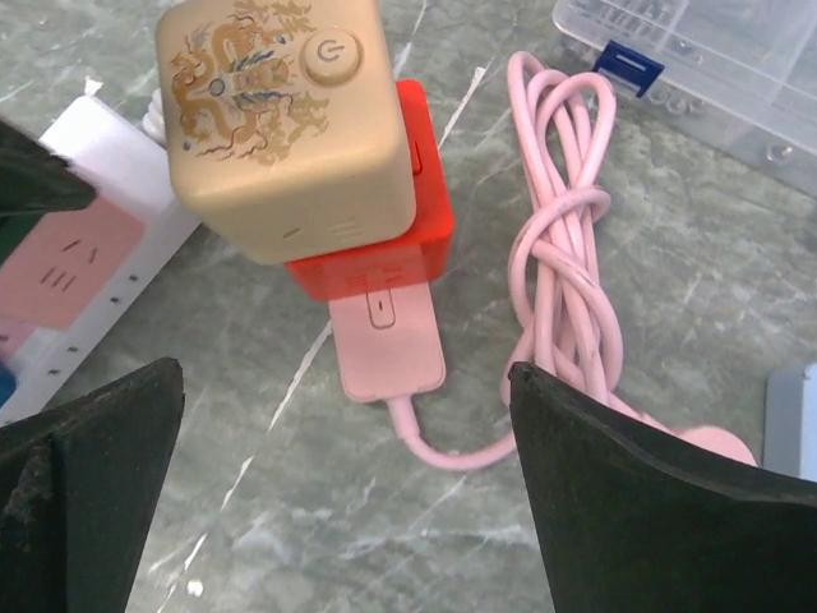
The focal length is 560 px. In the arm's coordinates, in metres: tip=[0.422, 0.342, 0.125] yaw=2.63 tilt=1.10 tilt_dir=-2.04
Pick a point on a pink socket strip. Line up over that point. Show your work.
Pink socket strip: at (571, 332)
Going straight down, the gripper lands at: (368, 394)
Gap right in the image: about 0.083 m
Gap up in the image: about 0.024 m
Image right, in the arm's axes = (cos(yaw), sin(yaw)) = (cos(2.63), sin(2.63)) = (-0.872, 0.490)
Image up, in the arm's axes = (-sin(yaw), cos(yaw)) = (-0.490, -0.872)
Move = gap right * image right + gap up * image up = 0.083 * (-0.872, 0.490) + 0.024 * (-0.490, -0.872) = (-0.084, 0.020) m
New position = tip + move = (0.422, 0.342) + (-0.084, 0.020) = (0.338, 0.362) m
Distance to move = sqrt((-0.084)^2 + 0.020^2) = 0.086 m
Lined up before moving (within 0.02 m)? 0.086 >= 0.02, so no
